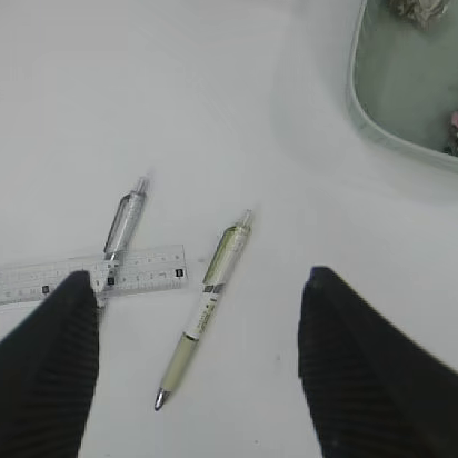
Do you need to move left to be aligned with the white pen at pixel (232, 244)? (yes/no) No
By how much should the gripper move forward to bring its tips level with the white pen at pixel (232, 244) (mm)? 216mm
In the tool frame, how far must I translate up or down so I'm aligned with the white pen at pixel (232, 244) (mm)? Down by 126mm
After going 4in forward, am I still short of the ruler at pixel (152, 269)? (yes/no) Yes
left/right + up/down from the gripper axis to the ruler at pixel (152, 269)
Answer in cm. Left by 2.7cm / down by 15.0cm
